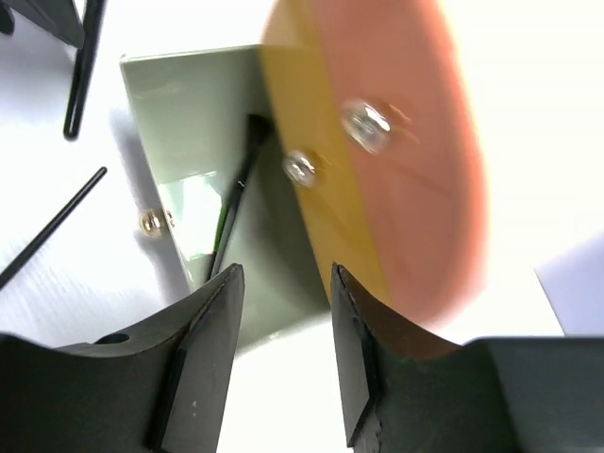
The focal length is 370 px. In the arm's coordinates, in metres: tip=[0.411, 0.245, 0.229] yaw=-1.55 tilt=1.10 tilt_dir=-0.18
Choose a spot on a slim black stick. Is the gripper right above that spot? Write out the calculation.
Slim black stick: pixel (20, 261)
Spot straight below the gripper: (210, 286)
Offset right in the image ≈ -0.149 m
Offset up in the image ≈ 0.016 m
Image right, in the arm's axes = (cos(yaw), sin(yaw)) = (cos(-1.55), sin(-1.55)) = (0.021, -1.000)
Image up, in the arm's axes = (-sin(yaw), cos(yaw)) = (1.000, 0.021)
Move = offset right × image right + offset up × image up = -0.149 × (0.021, -1.000) + 0.016 × (1.000, 0.021) = (0.013, 0.149) m
Target = tip + move = (0.411, 0.245) + (0.013, 0.149) = (0.424, 0.394) m
Distance to move = √(0.013² + 0.149²) = 0.150 m
Lined up (within 0.02 m)? 0.150 ≥ 0.02, so no
